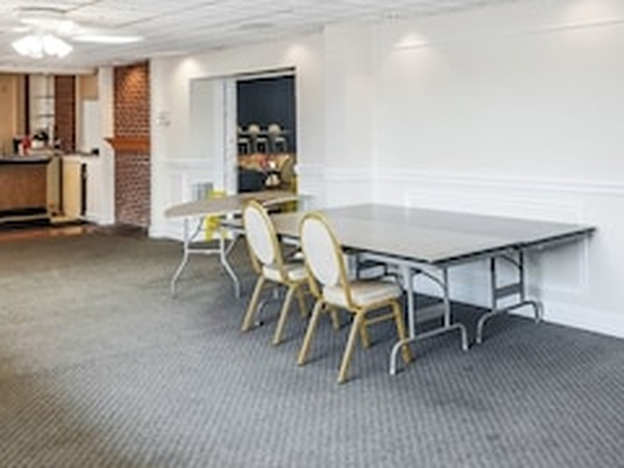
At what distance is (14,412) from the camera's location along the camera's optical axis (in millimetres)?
4326

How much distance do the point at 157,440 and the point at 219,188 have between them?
6.09 meters

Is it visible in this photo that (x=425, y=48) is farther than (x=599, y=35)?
Yes

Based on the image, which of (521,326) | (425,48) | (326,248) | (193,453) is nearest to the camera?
(193,453)

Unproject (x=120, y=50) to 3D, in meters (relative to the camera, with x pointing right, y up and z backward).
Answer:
(-2.06, 2.10, -9.11)

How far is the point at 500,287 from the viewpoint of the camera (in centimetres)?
576

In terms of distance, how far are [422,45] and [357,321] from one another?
9.58 ft

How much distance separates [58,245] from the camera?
9924 millimetres

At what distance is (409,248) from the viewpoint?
182 inches

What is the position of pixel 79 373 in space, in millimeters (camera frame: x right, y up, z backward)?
(-1325, -826, -4911)

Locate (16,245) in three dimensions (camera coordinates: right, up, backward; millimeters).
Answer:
(-3437, -124, -10084)

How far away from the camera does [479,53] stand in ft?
19.1

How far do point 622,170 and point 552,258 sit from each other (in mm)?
891

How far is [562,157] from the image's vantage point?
524 cm

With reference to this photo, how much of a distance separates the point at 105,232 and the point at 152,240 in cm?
112

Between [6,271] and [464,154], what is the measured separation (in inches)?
194

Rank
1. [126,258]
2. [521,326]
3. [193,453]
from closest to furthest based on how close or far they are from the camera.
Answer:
1. [193,453]
2. [521,326]
3. [126,258]

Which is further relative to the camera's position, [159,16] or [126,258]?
[126,258]

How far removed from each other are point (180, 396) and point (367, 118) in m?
3.44

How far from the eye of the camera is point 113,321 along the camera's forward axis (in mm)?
6178

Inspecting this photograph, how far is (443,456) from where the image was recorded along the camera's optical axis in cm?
332

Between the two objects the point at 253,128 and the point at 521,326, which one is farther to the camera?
the point at 253,128

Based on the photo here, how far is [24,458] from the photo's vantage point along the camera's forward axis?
3.70 m
